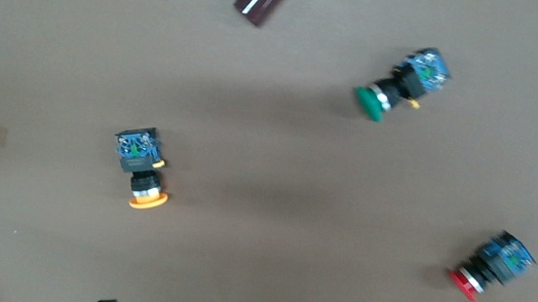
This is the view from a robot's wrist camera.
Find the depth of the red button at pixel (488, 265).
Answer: Approx. 41.6 centimeters
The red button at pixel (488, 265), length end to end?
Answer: Approx. 7.9 centimeters
